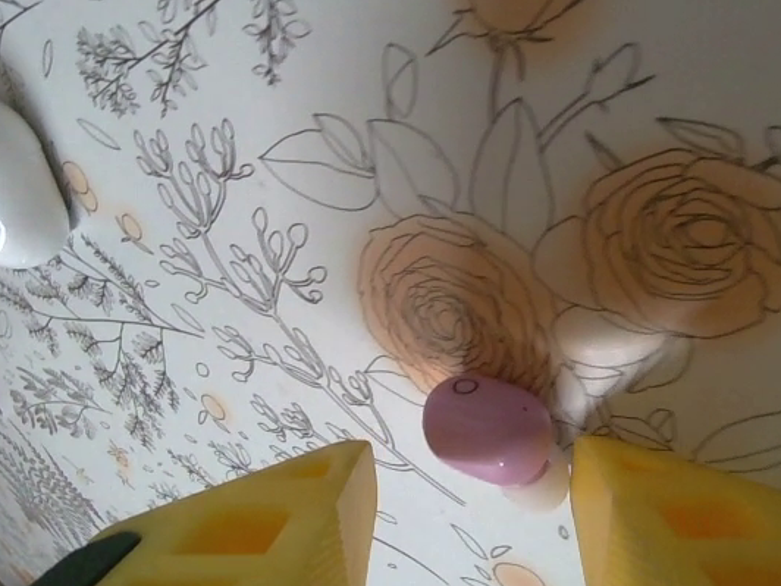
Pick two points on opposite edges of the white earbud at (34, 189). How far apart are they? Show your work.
True size ~ 3.5 cm
Opposite edges: (34, 131), (34, 266)
Size in pixels = 266 - 131 = 135 px
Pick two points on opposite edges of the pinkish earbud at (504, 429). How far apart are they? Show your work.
True size ~ 1.6 cm
Opposite edges: (480, 478), (524, 390)
Size in pixels = sqrt((524 - 480)**2 + (478 - 390)**2) = 98 px
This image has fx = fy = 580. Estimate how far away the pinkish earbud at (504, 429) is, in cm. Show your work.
Distance from the camera = focal length * true size / size in pixels = 580 * 1.6 / 98 = 9.5 cm
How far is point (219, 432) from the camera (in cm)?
16.5
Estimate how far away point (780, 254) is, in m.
0.066
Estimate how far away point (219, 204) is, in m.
0.116
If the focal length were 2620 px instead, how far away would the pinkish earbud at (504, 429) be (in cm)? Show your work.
Distance from the camera = focal length * true size / size in pixels = 2620 * 1.6 / 98 = 42.8 cm
